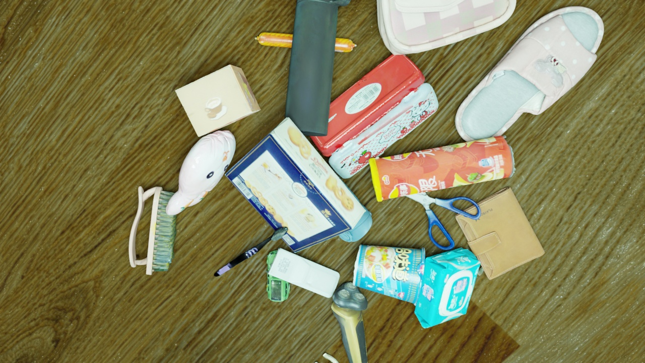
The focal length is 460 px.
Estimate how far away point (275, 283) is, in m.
0.80
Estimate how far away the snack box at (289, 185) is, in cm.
72.1
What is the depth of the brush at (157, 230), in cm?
78.6
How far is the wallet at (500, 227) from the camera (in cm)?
79.4
